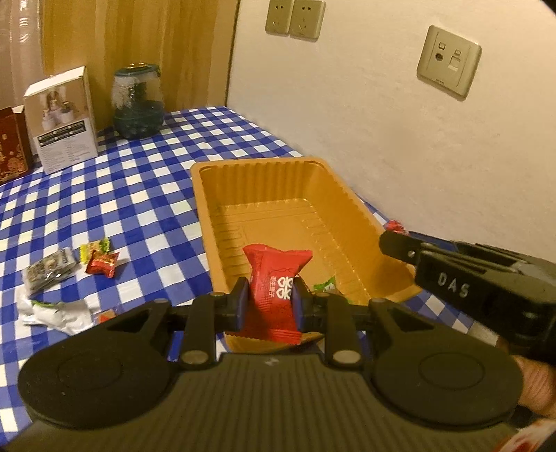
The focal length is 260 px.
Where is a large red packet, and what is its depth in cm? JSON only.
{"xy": [275, 289], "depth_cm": 14.4}
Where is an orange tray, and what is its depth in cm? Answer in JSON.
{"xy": [348, 195], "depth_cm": 35.0}
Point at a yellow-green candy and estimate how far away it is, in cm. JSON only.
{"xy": [96, 248], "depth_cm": 28.0}
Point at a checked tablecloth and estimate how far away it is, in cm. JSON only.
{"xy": [132, 195], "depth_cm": 38.1}
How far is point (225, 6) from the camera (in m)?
0.508
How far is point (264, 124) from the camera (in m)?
0.624
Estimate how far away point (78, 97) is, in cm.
34.5
